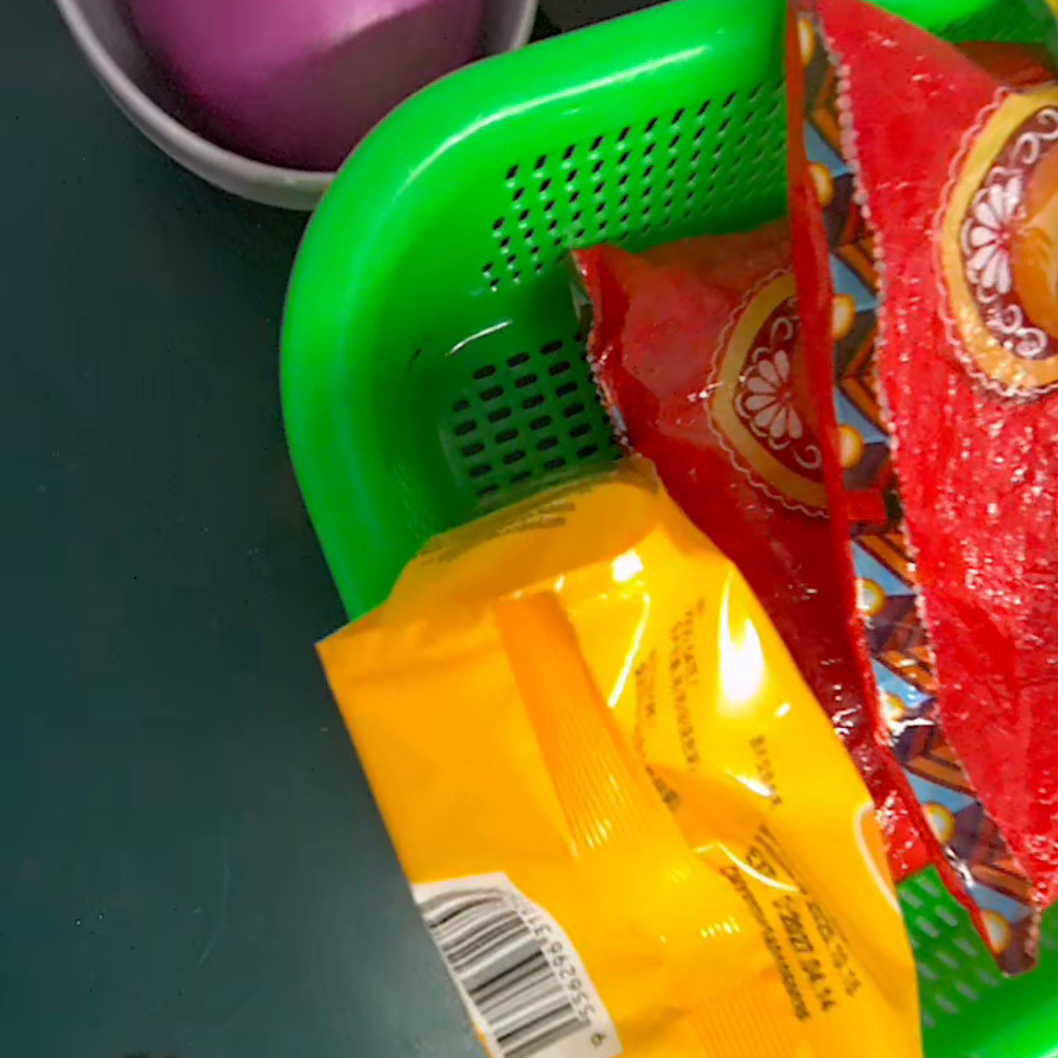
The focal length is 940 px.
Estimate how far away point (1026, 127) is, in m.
0.21
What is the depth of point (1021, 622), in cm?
24.9
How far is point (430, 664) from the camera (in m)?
0.15
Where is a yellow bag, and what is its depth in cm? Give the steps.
Location: (629, 849)
Edge pixels: (448, 973), (859, 783)
Apparent span = √((859 − 448)² + (973 − 783)²) = 453 px
True span ≈ 8.0 cm
Distance from the camera = focal length × true span / apparent span = 940 × 8.0 / 453 = 16.6 cm
